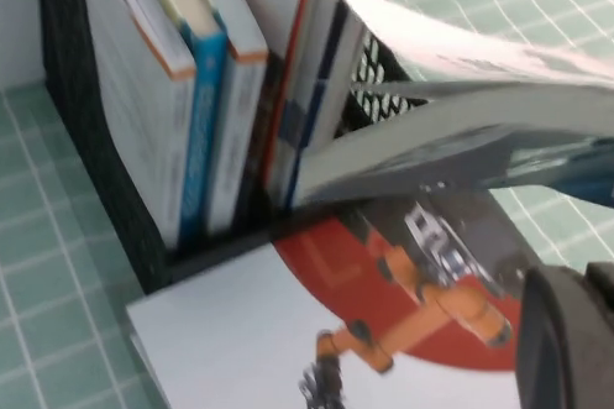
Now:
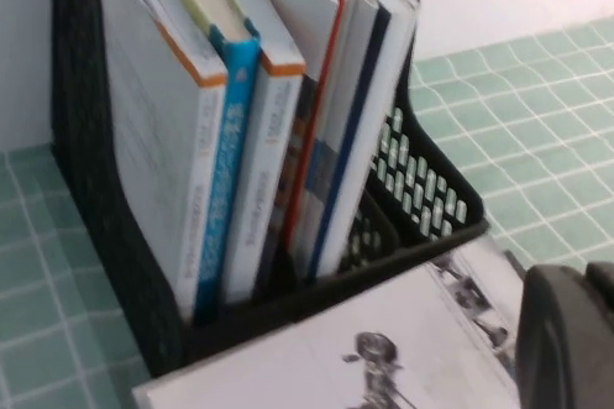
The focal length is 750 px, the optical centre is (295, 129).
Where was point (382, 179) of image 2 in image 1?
[360, 103]
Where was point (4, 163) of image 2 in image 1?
[1, 100]
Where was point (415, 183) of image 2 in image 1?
[390, 110]
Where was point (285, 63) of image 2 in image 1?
[250, 52]
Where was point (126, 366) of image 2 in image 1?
[120, 284]
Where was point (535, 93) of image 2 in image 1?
[517, 4]
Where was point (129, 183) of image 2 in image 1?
[116, 134]
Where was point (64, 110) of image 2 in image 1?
[53, 51]
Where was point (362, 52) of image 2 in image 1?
[324, 34]
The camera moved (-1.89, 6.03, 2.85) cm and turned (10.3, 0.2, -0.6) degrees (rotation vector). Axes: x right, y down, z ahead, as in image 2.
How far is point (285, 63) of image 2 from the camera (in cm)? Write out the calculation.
Same point in image 1: (250, 52)
Lens distortion: small
With the camera's turn undone = (250, 52) rotated by (-10.3, -0.2, 0.6) degrees = (248, 187)
Disparity in y = 187 - 63 = 124 px
Pixels from centre = 187 - 129 = 58 px
Depth = (focal length × move down - pixels from centre × move ahead) / disparity = (750 × 6.03 - 58 × 2.85) / 124 = (4522.5 - 165.3) / 124 = 4357.2 / 124 = 35.1 cm
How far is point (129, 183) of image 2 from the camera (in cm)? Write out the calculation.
Same point in image 1: (116, 134)
Lens distortion: small
With the camera's turn undone = (116, 134) rotated by (-10.3, -0.2, 0.6) degrees = (109, 269)
Disparity in y = 269 - 183 = 86 px
Pixels from centre = 269 - 129 = 140 px
Depth = (focal length × move down - pixels from centre × move ahead) / disparity = (750 × 6.03 - 140 × 2.85) / 86 = (4522.5 - 399) / 86 = 4123.5 / 86 = 47.9 cm
